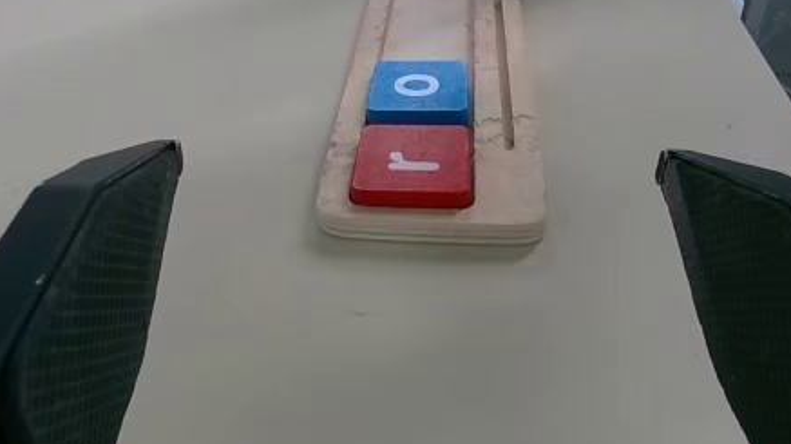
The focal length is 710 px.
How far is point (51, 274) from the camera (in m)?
0.063
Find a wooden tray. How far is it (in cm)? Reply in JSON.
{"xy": [431, 13], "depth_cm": 27.6}
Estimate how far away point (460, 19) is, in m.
0.272
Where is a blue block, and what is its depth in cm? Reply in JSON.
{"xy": [411, 93], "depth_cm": 21.7}
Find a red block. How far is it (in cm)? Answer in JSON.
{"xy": [411, 165], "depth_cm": 19.0}
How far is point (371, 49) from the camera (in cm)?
25.3
